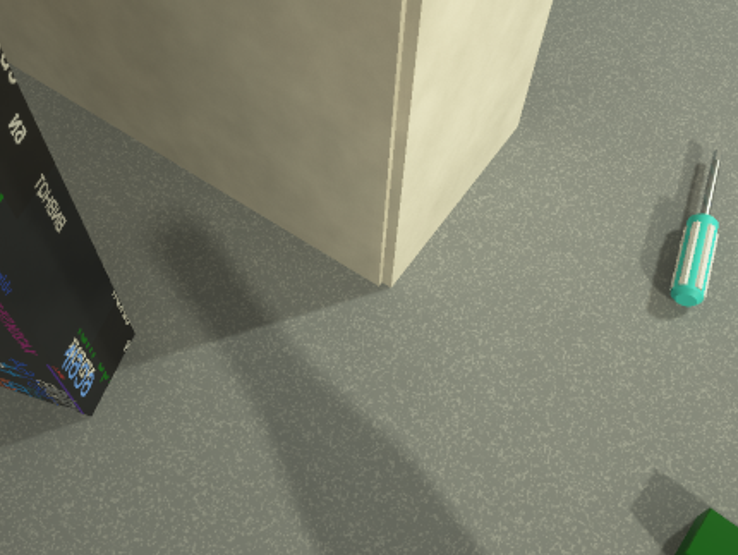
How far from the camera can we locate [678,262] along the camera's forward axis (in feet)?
1.612

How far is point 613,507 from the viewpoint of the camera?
423 millimetres

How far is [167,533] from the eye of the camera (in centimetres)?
40.8

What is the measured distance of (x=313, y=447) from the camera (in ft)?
1.424

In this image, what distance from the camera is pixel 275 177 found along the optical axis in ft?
1.527

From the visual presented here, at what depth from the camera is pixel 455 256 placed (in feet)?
1.645

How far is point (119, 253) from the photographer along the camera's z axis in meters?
0.495

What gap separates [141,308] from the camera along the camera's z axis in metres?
0.475

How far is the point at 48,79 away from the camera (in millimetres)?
557

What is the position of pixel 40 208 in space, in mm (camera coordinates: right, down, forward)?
(-139, -29, 329)

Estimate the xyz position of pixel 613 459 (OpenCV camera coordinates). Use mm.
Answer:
(132, 98, 437)

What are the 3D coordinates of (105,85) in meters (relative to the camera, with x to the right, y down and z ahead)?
(-0.173, -0.126, 0.509)
